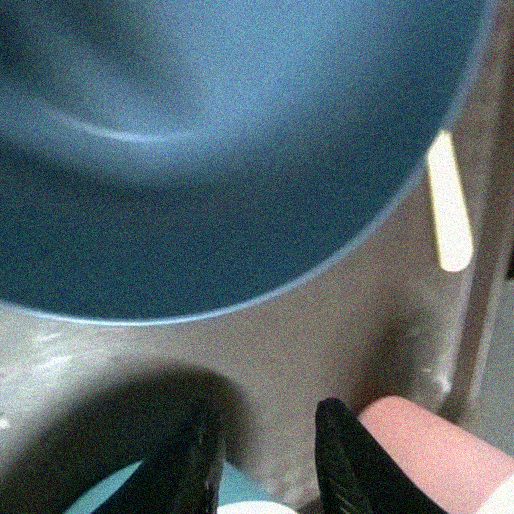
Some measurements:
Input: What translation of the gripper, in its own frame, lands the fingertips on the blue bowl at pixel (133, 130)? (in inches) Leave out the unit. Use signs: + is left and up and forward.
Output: [1.6, 1.7, 3.1]
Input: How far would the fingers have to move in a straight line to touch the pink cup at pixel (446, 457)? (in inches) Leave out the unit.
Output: 6.9
